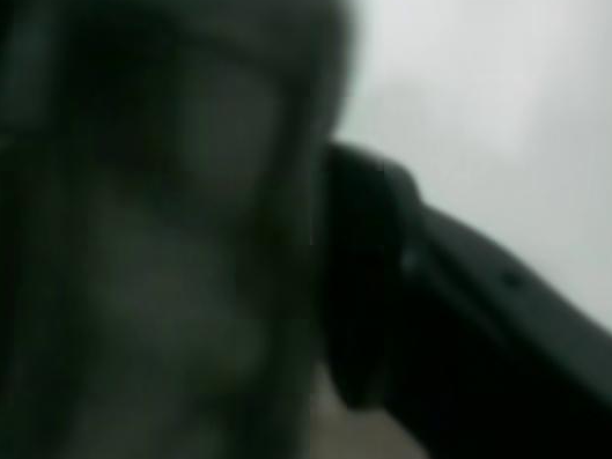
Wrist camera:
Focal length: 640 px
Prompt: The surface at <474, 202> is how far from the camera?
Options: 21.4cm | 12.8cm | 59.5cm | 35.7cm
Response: 12.8cm

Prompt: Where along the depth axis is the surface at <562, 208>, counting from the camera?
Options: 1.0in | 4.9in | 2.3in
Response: 4.9in

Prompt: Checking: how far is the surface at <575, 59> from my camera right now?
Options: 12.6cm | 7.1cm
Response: 12.6cm

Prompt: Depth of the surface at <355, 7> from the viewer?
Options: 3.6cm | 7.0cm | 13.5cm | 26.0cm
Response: 13.5cm

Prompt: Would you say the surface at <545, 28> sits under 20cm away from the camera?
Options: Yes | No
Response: Yes

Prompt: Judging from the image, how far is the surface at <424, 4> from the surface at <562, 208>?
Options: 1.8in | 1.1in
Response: 1.8in

